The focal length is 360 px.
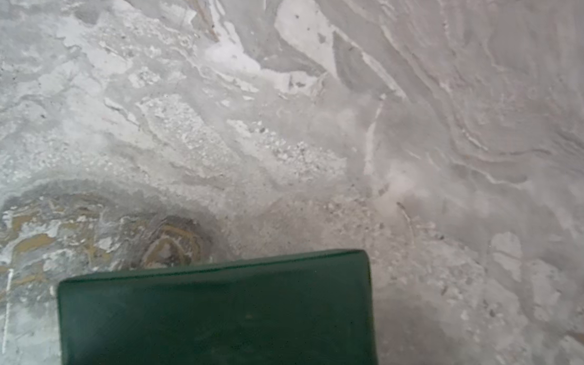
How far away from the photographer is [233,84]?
14.2 cm

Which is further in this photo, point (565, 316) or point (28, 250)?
point (565, 316)

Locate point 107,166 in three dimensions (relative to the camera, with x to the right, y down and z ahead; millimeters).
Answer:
(-72, -6, 128)

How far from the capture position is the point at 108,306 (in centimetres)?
8.7

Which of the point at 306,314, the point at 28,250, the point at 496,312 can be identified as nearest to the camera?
the point at 306,314

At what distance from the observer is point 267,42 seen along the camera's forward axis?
0.147m

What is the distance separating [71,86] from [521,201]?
0.183m

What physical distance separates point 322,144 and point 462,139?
57mm

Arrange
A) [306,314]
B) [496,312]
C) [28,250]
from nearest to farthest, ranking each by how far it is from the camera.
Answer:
[306,314]
[28,250]
[496,312]

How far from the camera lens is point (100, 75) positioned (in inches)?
5.24

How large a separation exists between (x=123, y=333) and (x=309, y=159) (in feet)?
0.287

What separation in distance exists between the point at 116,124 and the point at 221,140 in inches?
1.65

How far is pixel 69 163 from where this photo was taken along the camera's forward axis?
0.126 meters

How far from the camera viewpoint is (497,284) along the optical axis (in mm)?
147

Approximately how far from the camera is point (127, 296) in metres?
0.089

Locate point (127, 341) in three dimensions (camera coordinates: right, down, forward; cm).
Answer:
(-4.3, 3.9, 8.6)

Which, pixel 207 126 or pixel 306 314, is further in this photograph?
pixel 207 126

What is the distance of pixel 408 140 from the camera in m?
0.150

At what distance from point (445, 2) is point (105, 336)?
0.173m

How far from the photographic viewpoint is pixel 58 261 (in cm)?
12.0

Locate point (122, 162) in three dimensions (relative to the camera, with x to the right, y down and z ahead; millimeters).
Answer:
(-66, -7, 129)

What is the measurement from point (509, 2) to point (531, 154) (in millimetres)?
61

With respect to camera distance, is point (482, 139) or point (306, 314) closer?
point (306, 314)
